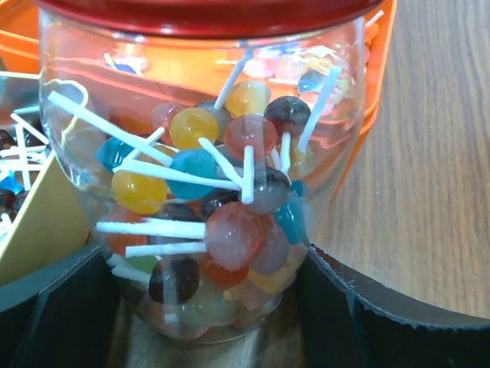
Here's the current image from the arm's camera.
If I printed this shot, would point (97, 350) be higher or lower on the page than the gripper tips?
lower
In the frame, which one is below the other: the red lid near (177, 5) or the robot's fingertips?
the robot's fingertips
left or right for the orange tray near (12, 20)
left
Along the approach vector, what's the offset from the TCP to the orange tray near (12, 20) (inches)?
4.0 inches
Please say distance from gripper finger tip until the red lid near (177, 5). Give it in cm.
11.0 centimetres
